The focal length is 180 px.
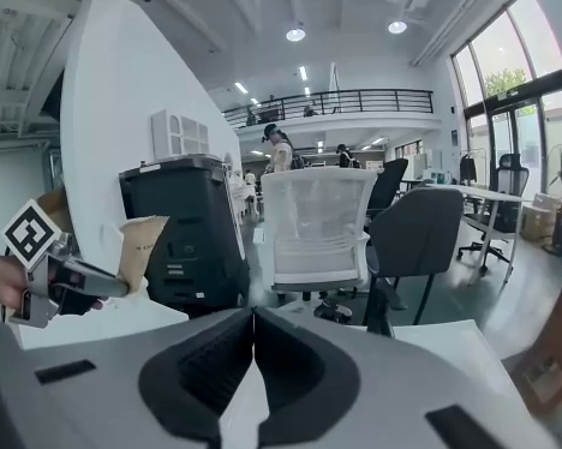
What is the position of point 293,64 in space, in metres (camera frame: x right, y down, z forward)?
(0.540, -4.838, 4.446)

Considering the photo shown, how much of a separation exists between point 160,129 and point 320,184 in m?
2.17

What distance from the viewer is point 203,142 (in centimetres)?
248.0

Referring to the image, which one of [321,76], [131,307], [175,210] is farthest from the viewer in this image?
[321,76]

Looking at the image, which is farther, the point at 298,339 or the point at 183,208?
the point at 183,208

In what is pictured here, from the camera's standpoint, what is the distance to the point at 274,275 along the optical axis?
0.77 meters

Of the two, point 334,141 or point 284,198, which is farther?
point 334,141

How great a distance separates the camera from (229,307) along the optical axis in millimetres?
1032

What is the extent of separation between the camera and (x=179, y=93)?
2.09m

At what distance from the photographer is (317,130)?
5051 millimetres

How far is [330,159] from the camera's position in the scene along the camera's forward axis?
5.84 m

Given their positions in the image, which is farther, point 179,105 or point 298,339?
point 179,105

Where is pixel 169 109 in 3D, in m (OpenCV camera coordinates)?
(-1.472, -1.586, 1.930)

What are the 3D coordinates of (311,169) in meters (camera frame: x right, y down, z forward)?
(0.106, -0.184, 0.602)

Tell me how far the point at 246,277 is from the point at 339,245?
856 millimetres

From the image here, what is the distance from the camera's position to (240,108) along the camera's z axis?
204.06 inches

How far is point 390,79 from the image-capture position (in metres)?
4.27

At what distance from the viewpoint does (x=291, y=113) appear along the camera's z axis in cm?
511.2

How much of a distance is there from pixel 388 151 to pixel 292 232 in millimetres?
6541

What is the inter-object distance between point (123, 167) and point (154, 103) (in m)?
0.97

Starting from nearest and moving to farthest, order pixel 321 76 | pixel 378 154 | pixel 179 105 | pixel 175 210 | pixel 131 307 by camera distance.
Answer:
pixel 131 307
pixel 175 210
pixel 179 105
pixel 321 76
pixel 378 154

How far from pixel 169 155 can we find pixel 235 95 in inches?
181.73

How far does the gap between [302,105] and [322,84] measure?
975mm
